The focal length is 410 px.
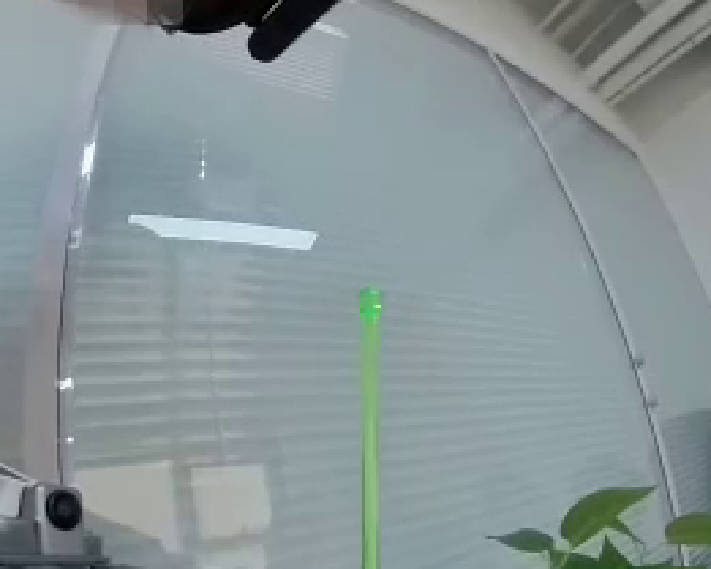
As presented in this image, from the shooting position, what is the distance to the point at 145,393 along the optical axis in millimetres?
382

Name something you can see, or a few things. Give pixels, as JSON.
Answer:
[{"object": "star stick", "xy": [369, 475]}]

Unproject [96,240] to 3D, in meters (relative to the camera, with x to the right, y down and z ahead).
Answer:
(-0.292, -0.064, 0.450)

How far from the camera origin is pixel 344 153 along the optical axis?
2.391ft

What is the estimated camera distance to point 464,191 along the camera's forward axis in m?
0.841

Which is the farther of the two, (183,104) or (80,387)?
(183,104)

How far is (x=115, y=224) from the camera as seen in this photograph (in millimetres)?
471

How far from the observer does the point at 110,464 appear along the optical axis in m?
0.331

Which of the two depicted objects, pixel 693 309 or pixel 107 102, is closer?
pixel 107 102

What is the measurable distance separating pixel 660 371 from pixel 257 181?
41.18 inches

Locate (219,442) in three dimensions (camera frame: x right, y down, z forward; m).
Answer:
(-0.142, 0.153, 0.387)

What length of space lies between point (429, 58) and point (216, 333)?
3.397 ft

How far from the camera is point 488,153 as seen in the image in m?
0.990

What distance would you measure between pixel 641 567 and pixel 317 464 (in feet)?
1.081

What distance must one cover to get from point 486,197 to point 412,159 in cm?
18.0

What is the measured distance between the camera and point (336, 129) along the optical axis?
0.758 metres

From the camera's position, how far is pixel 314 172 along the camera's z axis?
2.189 ft

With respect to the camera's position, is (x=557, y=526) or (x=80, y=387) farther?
(x=557, y=526)
